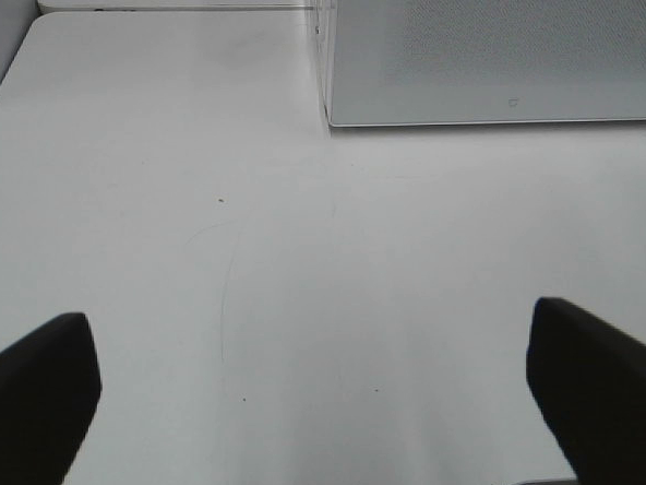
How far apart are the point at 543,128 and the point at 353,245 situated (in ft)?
0.819

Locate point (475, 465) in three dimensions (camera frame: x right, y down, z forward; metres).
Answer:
(0.096, 0.140, 0.350)

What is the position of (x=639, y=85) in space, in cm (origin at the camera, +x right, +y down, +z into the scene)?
(30.1, -14.9, 51.5)

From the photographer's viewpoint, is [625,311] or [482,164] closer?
[625,311]

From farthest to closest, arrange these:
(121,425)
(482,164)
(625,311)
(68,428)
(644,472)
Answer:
(482,164)
(625,311)
(121,425)
(68,428)
(644,472)

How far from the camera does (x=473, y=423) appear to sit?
0.366 meters

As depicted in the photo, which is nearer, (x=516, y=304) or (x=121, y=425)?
(x=121, y=425)

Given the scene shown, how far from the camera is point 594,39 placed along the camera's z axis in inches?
18.55

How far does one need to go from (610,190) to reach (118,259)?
43.9 cm

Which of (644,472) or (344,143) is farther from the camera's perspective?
(344,143)

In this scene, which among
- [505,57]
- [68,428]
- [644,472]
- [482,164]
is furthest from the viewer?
[482,164]

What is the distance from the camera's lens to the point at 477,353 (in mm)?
397

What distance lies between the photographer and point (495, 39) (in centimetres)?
46.3

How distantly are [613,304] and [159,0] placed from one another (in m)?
0.631

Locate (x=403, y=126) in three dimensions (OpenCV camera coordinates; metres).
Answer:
(0.082, -0.119, 0.549)

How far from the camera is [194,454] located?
35.1cm

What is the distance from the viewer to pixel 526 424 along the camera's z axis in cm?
36.7

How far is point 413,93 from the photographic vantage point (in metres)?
0.499

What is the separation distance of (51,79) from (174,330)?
0.363 meters

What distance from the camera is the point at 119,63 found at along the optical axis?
612 millimetres

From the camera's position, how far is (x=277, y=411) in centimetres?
36.9

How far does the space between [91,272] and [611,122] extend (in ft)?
1.701

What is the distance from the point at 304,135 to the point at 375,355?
24.6cm
